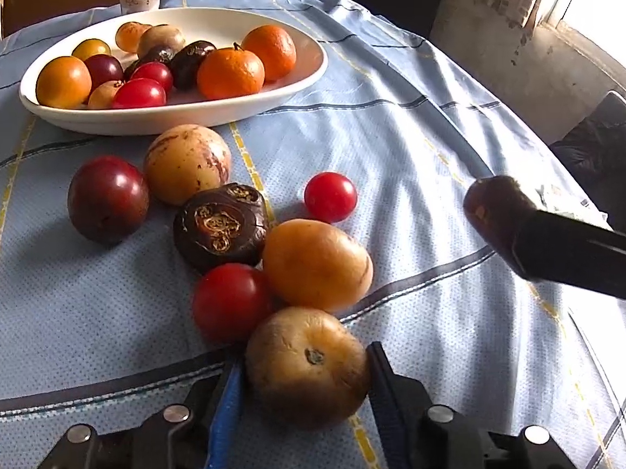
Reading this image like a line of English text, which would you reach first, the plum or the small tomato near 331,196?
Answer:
the plum
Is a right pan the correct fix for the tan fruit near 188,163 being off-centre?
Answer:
no
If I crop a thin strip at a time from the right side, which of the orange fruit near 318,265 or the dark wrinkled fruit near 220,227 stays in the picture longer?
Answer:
the dark wrinkled fruit
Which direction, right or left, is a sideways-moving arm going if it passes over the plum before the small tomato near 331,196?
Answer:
right
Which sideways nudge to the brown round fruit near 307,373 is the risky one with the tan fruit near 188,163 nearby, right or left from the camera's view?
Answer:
left
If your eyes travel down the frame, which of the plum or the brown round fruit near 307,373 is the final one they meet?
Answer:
the brown round fruit
